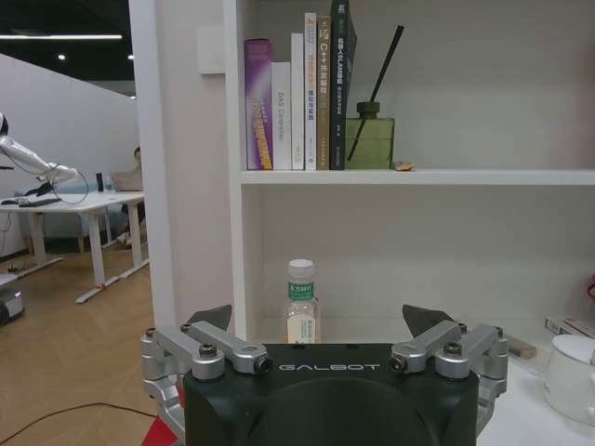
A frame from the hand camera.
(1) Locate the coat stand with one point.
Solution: coat stand not visible
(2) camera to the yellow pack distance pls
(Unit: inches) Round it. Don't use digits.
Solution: no yellow pack in view
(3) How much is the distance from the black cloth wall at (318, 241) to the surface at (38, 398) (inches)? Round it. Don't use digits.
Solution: not in the image
